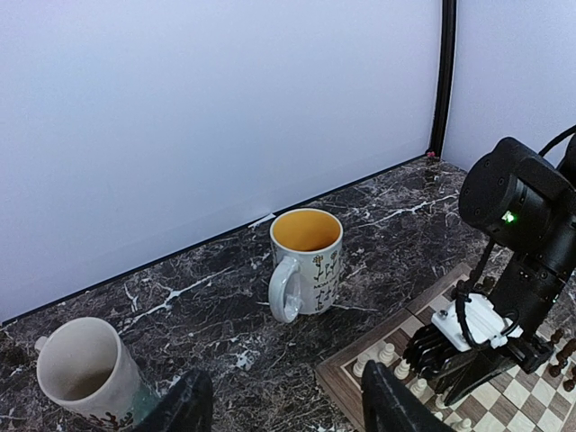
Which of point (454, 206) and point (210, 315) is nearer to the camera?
point (210, 315)

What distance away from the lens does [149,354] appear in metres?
0.360

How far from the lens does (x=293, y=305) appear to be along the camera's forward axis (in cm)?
38.2

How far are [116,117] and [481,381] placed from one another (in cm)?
53.6

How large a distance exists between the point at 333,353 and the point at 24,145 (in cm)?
50.7

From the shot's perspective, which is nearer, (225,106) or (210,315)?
(210,315)

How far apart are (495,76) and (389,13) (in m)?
0.329

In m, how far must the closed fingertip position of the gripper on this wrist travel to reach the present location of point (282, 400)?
0.264

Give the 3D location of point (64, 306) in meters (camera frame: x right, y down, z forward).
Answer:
(-0.371, 0.153, 0.426)

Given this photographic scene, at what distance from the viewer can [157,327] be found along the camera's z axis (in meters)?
0.398

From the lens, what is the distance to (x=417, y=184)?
0.668 metres

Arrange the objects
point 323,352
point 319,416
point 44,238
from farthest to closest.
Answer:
1. point 44,238
2. point 323,352
3. point 319,416

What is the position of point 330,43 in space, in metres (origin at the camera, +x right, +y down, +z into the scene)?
(0.095, -0.326, 0.514)

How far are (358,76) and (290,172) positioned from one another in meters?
0.250

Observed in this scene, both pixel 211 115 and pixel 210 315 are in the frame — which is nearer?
pixel 210 315

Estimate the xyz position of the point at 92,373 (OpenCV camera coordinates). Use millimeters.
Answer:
(-196, 163, 252)

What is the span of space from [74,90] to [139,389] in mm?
381

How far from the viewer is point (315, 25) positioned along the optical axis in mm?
479

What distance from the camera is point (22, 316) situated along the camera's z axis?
0.402 metres

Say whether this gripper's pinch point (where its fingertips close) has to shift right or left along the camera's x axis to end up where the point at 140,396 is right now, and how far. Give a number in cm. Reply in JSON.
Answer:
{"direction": "left", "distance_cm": 13.5}

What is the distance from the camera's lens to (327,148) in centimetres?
63.3

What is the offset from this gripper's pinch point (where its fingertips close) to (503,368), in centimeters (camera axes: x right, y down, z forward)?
(18.9, 7.6, 10.2)

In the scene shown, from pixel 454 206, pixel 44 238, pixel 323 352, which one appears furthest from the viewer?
pixel 454 206

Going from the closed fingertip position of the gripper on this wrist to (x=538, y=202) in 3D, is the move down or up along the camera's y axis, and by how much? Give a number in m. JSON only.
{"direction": "up", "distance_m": 0.064}

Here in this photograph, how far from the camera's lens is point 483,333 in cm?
17.5

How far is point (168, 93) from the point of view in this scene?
0.414m

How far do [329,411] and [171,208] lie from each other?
396 mm
